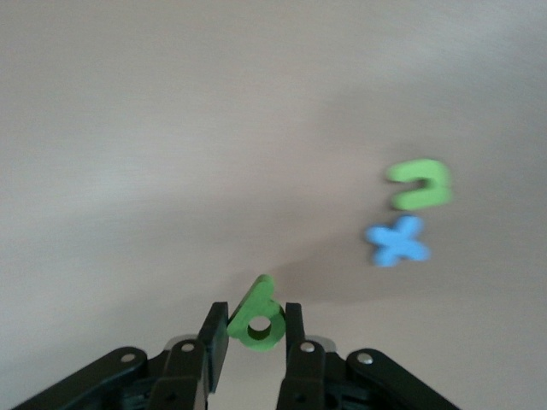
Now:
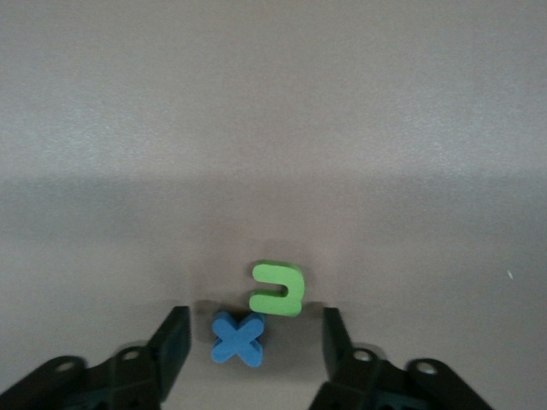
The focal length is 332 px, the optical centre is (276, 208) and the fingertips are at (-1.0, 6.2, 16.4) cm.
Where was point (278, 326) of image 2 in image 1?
[431, 218]
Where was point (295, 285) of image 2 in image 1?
[438, 174]
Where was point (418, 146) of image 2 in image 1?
out of view
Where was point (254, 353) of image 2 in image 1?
[420, 245]
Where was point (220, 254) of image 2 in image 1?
[357, 172]
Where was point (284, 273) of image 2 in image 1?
[424, 167]
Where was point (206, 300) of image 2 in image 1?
[357, 217]
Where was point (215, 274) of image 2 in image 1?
[357, 194]
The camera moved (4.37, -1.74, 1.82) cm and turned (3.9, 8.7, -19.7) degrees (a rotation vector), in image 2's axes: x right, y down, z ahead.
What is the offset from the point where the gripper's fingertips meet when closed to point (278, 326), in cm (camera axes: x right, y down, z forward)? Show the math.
Same point in image 1: (431, 218)
Lens distortion: small
Corrected for the turn = (431, 218) rotated by (-3.9, -8.7, 19.7) degrees = (360, 280)
Parallax in x = 360 - 278 = 82 px
Pixels from centre = 360 - 276 = 84 px
Depth = (focal length × move right - pixels from centre × move ahead) / parallax = (332 × 4.37 - 84 × 1.82) / 82 = (1450.84 - 152.88) / 82 = 1297.96 / 82 = 15.8 cm
Right of the camera = (x - centre x) × depth / focal length = (278 - 276) × 15.8 / 332 = 0.1 cm
Down from the camera = (y - centre y) × depth / focal length = (326 - 208) × 15.8 / 332 = 5.6 cm
From the fingertips = (right, down, depth) - fingertips = (0.1, 5.6, 15.8) - (-1.0, 6.2, 16.4) = (1.1, -0.6, -0.6) cm
Between the fingers? yes
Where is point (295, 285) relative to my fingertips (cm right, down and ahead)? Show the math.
Same point in image 1: (438, 174)
Lens distortion: small
Corrected for the turn = (438, 174) rotated by (-3.9, -8.7, 19.7) degrees = (378, 243)
Parallax in x = 378 - 295 = 83 px
Pixels from centre = 378 - 276 = 102 px
Depth = (focal length × move right - pixels from centre × move ahead) / parallax = (332 × 4.37 - 102 × 1.82) / 83 = (1450.84 - 185.64) / 83 = 1265.2 / 83 = 15.2 cm
Right of the camera = (x - centre x) × depth / focal length = (295 - 276) × 15.2 / 332 = 0.9 cm
Down from the camera = (y - centre y) × depth / focal length = (285 - 208) × 15.2 / 332 = 3.5 cm
From the fingertips = (right, down, depth) - fingertips = (0.9, 3.5, 15.2) - (-1.0, 6.2, 16.4) = (1.9, -2.7, -1.2) cm
Between the fingers? no
